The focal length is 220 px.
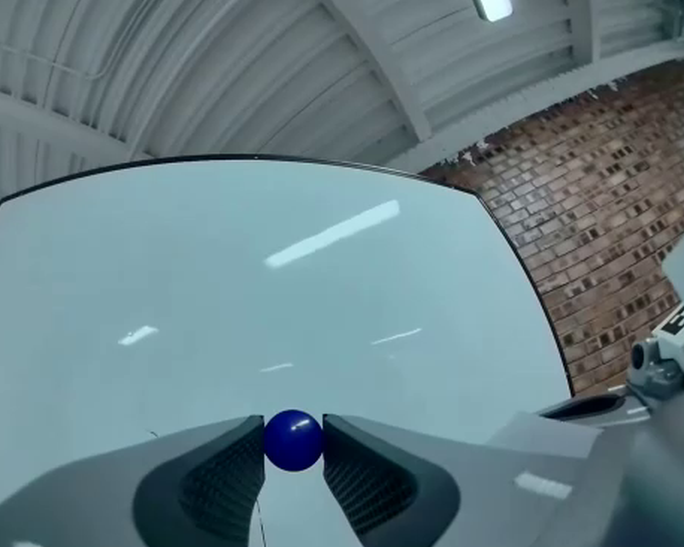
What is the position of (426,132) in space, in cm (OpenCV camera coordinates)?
(59.8, -95.8, 145.1)

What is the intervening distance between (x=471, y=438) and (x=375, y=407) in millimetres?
134

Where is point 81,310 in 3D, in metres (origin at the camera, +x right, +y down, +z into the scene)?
(-0.275, 0.029, 0.140)

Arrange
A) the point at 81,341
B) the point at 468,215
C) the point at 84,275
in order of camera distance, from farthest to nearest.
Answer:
1. the point at 468,215
2. the point at 84,275
3. the point at 81,341

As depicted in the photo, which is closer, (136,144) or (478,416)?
(478,416)

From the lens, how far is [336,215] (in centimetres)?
33.2

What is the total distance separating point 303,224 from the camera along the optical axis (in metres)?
0.30

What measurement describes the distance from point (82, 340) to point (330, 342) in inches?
10.40

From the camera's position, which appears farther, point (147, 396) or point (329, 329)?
point (329, 329)

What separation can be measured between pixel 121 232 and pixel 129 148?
1.57 m

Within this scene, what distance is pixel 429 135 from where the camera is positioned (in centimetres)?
146.9

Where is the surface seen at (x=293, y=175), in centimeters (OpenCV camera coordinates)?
(-7.5, -16.4, 35.9)

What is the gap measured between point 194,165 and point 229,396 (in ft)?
1.19

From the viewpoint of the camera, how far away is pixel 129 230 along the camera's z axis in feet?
0.69

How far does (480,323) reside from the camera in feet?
1.02

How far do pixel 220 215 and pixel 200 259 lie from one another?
0.07 m

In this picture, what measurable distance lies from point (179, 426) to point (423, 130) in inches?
72.57

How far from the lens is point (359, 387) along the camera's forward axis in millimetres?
206

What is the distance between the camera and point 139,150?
3.390ft

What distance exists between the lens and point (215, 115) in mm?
1156

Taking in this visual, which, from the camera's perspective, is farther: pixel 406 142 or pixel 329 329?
pixel 406 142

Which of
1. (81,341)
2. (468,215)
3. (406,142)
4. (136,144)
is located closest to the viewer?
(81,341)

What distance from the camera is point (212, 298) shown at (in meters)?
0.20
